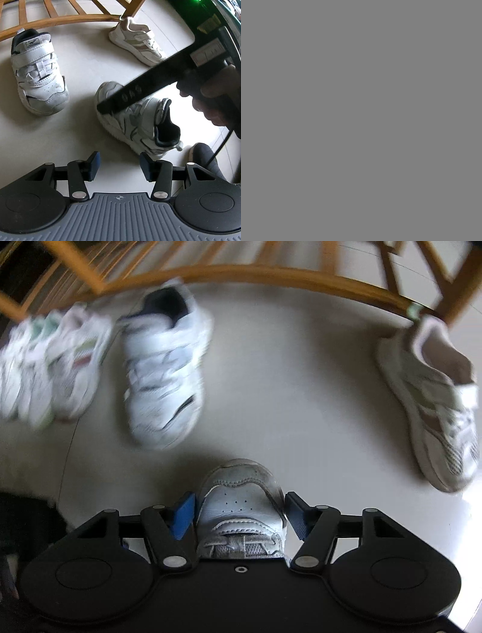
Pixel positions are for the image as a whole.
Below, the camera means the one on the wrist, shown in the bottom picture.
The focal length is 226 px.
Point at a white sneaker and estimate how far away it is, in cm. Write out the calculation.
Pixel: (241, 500)
Edge pixels: (196, 510), (283, 508)
Size in the image = √((283 - 196)² + (510 - 508)²) = 87 px
Actual size ≈ 5.4 cm
Depth = focal length × actual size / size in the image = 226 × 5.4 / 87 = 14.0 cm
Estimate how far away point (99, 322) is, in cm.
19.7
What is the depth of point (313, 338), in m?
0.200
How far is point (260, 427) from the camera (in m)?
0.197
